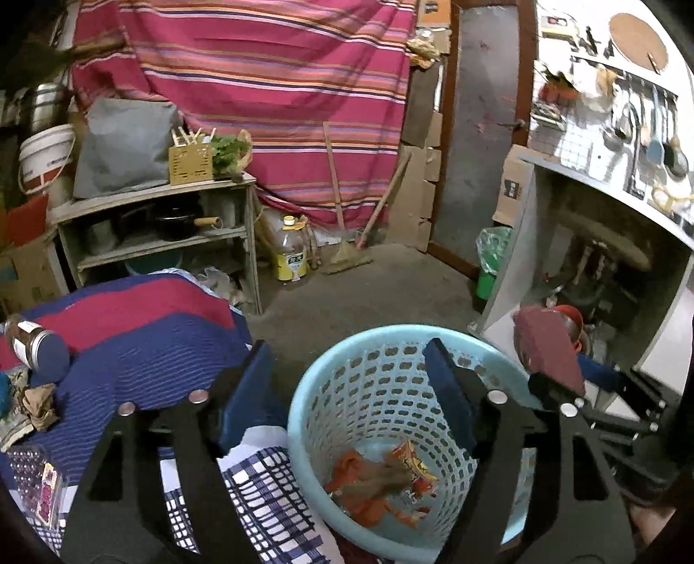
The depth of pixel (521, 388) is 23 cm.
Of pixel (430, 59) and pixel (397, 359), the one with the larger depth is pixel (430, 59).
Looking through the camera, pixel (256, 484) is about 13 cm away.
Pixel (311, 317) sits 110 cm from the camera.
From the lens, pixel (510, 229) is about 105 cm away.
The z-distance from the camera to pixel (259, 83) is 95 cm.
Pixel (259, 83) and pixel (256, 484) are 136 cm apart.
Measured in 3D, the distance from pixel (521, 388) to pixel (397, 359) is 15 cm.
